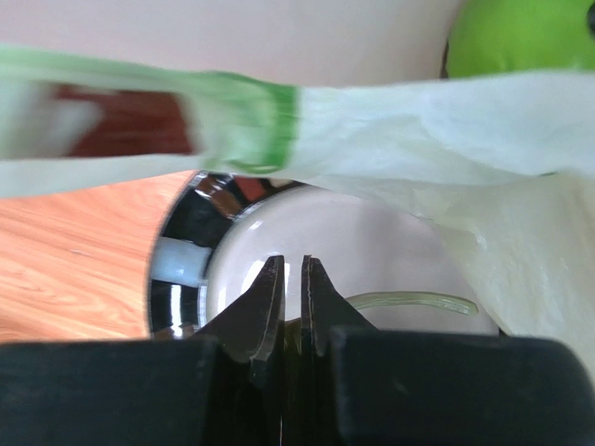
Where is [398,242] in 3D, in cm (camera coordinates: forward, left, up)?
(21.3, -5.4, -1.0)

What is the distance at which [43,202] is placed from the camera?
27.3cm

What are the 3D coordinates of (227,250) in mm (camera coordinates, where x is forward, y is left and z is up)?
(222, 39, -15)

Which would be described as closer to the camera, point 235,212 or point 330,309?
point 330,309

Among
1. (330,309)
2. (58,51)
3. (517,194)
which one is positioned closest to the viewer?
(330,309)

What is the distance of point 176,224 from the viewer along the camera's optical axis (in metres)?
0.22

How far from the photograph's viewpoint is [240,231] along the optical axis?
0.724 feet

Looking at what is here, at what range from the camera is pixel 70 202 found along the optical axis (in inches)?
10.51

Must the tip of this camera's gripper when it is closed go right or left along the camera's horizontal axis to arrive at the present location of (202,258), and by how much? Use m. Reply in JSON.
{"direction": "left", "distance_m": 0.050}

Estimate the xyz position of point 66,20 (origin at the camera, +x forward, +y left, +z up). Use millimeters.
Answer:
(243, 143, 126)

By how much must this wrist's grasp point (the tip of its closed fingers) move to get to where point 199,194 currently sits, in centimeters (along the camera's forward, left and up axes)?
(6.7, 5.0, 3.2)

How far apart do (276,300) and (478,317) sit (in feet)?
0.51

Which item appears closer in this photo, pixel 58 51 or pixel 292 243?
pixel 292 243

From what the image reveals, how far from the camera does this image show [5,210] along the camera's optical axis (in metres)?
0.28

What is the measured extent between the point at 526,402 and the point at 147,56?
255mm

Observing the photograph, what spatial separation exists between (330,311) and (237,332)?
0.077ft

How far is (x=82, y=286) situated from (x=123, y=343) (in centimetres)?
28.1

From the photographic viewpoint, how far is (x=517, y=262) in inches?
7.33

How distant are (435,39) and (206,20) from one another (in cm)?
12.3

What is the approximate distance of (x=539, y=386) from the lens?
0.104ft

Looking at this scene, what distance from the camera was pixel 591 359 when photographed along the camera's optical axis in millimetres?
184

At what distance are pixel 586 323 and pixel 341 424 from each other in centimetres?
20.3

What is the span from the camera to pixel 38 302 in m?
0.29

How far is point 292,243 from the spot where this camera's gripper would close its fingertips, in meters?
0.07

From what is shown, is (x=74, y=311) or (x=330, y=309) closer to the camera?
(x=330, y=309)

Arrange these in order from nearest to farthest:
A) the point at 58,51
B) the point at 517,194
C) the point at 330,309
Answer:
the point at 330,309
the point at 517,194
the point at 58,51

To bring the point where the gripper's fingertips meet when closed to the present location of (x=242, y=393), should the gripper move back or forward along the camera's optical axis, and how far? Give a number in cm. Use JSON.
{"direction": "back", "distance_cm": 9.9}
